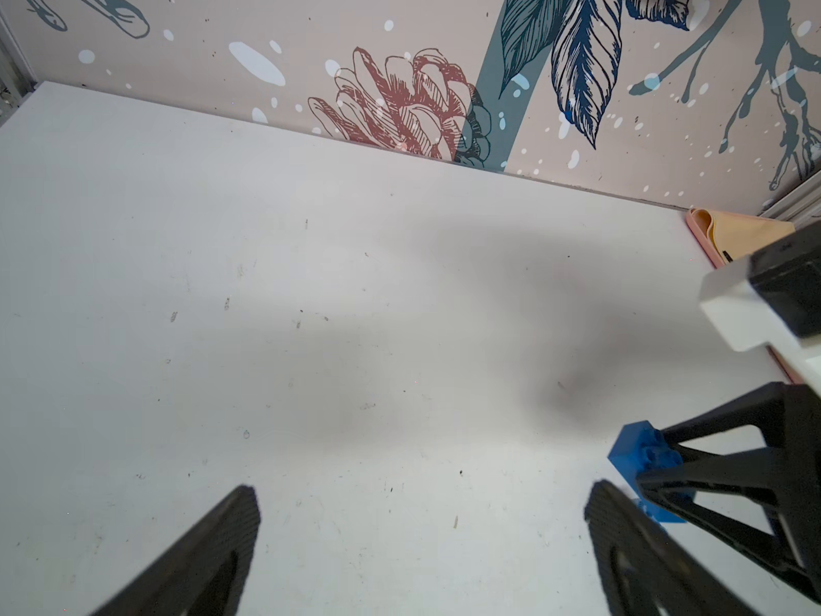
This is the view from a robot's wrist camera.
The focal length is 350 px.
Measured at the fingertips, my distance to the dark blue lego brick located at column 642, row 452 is 16.1 cm.
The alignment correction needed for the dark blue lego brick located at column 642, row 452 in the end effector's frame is 12.4 cm right and 6.9 cm down.
